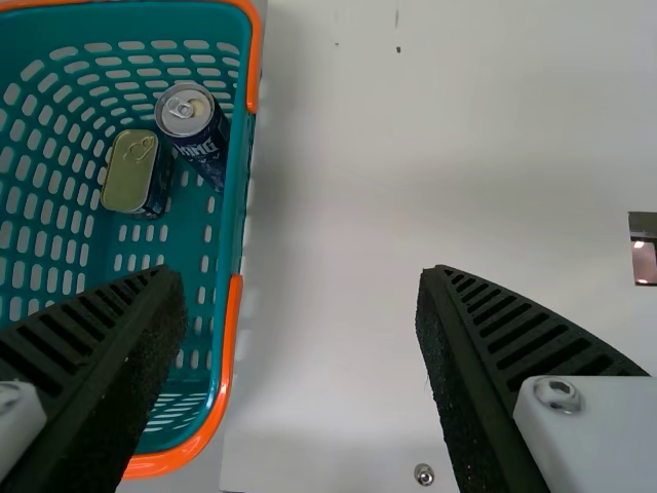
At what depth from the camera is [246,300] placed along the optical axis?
0.33 meters

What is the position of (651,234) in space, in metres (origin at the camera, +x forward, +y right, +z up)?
(0.318, 0.260, 0.004)

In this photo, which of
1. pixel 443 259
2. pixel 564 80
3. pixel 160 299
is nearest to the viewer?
pixel 160 299

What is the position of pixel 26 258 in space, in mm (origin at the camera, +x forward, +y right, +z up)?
(385, -294, -18)

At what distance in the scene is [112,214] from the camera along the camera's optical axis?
49.4cm

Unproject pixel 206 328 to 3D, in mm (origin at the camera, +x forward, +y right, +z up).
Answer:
(459, -140, -101)

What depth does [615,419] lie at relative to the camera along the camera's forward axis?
0.201ft

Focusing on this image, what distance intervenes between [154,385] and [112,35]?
1.331ft

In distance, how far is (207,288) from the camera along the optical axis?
471mm

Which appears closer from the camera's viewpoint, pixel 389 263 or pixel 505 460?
pixel 505 460

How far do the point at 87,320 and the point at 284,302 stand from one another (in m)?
0.24

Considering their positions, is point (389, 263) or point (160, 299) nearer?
point (160, 299)

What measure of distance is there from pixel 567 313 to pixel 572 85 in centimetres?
20.2

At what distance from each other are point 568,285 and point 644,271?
0.199 feet

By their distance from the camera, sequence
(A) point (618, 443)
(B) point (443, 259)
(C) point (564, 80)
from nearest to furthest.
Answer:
(A) point (618, 443), (B) point (443, 259), (C) point (564, 80)

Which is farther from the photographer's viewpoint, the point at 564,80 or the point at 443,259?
the point at 564,80

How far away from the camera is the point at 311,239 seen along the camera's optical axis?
335 mm

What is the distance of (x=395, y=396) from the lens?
0.994 feet

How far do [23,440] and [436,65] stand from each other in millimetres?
388

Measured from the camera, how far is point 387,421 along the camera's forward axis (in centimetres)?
29.9

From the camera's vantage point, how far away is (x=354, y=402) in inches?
11.96

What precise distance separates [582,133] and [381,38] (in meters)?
0.20

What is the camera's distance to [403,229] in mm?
332
